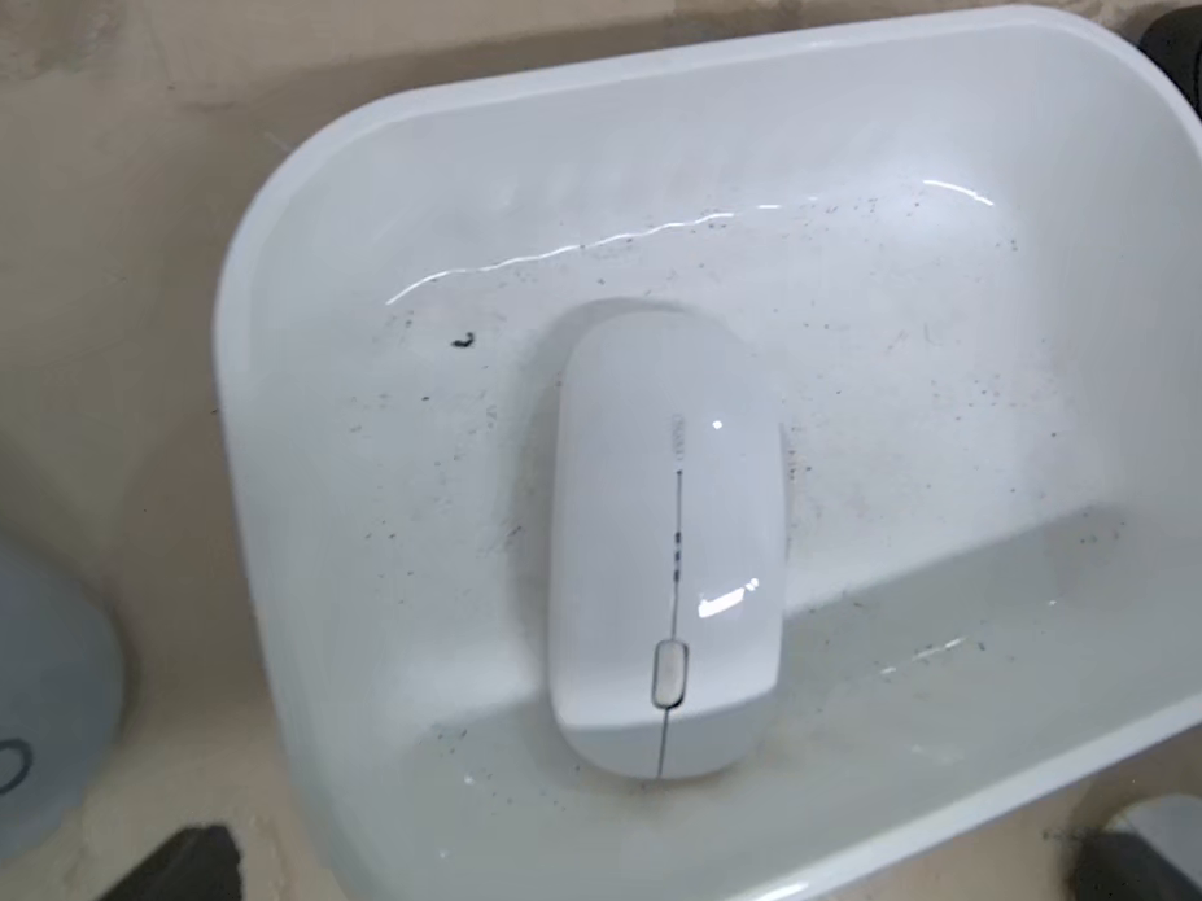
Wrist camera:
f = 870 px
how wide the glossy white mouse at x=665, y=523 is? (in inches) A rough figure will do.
Something like 2 inches.
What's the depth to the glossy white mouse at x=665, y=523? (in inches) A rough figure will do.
Depth: 8 inches.
